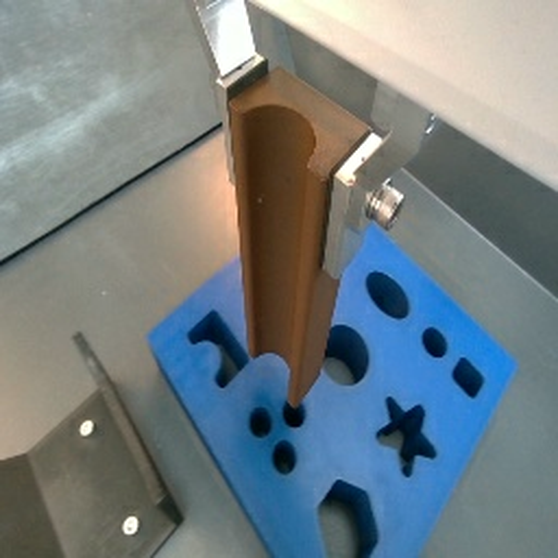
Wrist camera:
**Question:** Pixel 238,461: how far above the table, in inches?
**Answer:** 2.0

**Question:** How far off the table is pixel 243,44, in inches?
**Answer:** 9.7

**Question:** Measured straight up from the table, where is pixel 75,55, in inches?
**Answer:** 3.5

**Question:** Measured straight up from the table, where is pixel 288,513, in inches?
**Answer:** 2.0

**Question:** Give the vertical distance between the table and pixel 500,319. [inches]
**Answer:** 0.0

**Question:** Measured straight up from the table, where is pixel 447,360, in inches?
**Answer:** 2.0

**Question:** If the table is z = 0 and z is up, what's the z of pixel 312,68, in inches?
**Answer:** 0.8

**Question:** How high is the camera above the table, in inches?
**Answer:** 12.2

